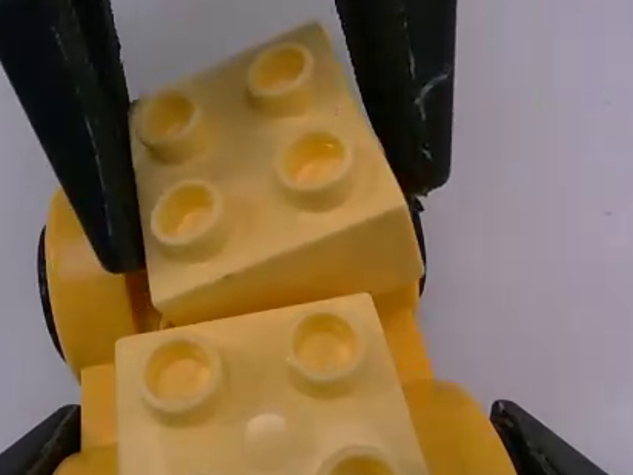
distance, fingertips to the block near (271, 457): 0.034 m
